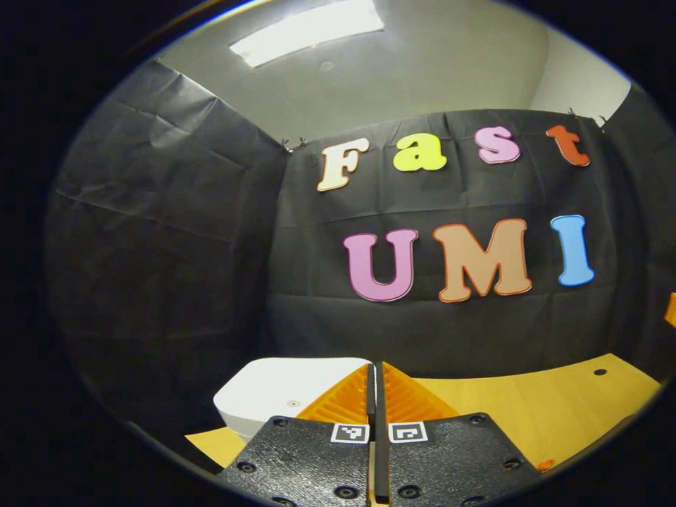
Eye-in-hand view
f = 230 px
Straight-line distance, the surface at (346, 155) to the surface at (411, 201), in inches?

18.2

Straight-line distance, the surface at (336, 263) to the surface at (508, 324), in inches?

28.4

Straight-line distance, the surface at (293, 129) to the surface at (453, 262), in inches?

94.3

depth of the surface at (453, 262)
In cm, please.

68.1

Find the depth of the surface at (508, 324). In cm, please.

55.4

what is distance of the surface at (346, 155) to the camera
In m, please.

1.016

